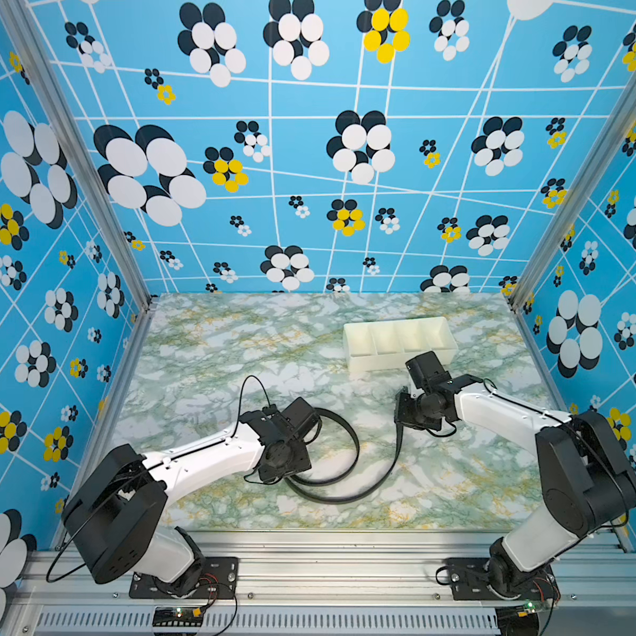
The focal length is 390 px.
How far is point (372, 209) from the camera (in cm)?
103.2
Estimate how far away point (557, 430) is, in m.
0.486
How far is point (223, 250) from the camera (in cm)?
113.6
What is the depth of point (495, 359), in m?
1.087
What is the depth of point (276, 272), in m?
1.196
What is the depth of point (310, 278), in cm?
121.9
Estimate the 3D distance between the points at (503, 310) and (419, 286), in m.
0.262
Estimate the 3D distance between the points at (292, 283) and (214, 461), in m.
0.783
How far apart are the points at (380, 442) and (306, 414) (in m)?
0.327
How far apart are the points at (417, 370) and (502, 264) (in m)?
0.599
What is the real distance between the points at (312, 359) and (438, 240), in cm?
48.9
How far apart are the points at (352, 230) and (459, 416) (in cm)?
61.7
